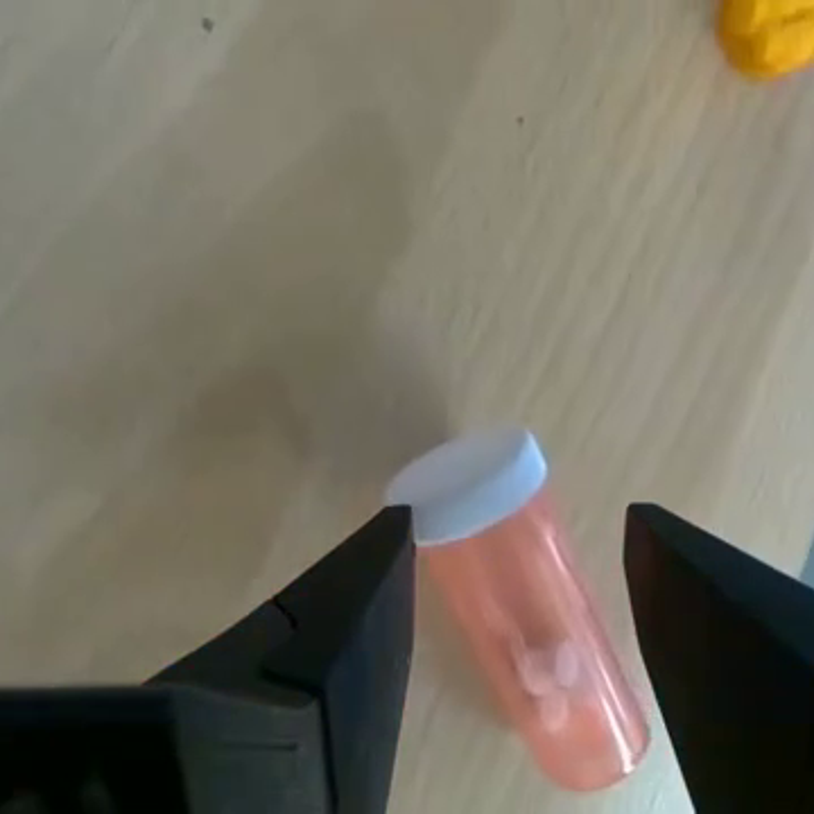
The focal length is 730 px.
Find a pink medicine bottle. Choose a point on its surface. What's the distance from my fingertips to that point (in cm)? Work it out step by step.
Where the fingertips would meet: at (533, 532), depth ≈ 10.9 cm
Pink medicine bottle: at (496, 557), depth ≈ 12.5 cm
Forward = object depth − fingertip depth = 12.5 − 10.9 = 1.6 cm
Right of the fingertips ≈ -0.5 cm
Down from the fingertips ≈ 0.7 cm
Distance = √(forward² + right² + down²) = √(1.6² + (-0.5)² + 0.7²) = 1.8 cm
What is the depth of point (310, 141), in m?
0.118
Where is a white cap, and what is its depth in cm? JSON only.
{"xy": [475, 478], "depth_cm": 11.7}
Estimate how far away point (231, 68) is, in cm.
11.3
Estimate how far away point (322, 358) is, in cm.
12.1
